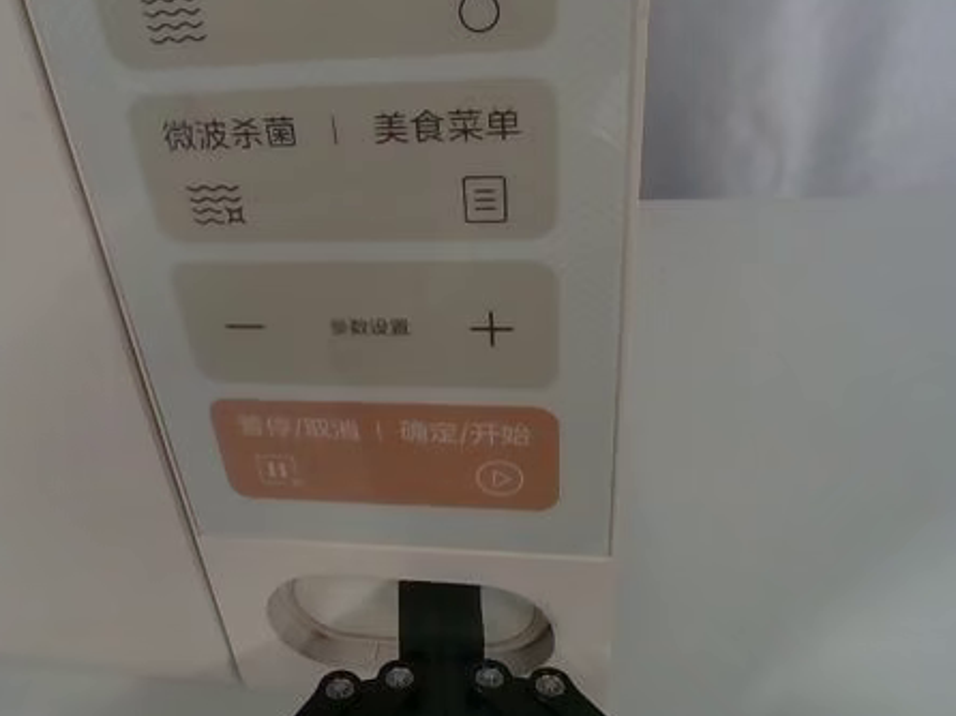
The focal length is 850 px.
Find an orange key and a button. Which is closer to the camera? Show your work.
Orange key: at (386, 455), depth ≈ 14.4 cm
Button: at (320, 609), depth ≈ 17.5 cm
Comparison: 14.4 < 17.5
Closer to the camera: orange key
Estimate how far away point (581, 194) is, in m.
0.113
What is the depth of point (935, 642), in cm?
20.0
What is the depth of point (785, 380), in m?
0.283
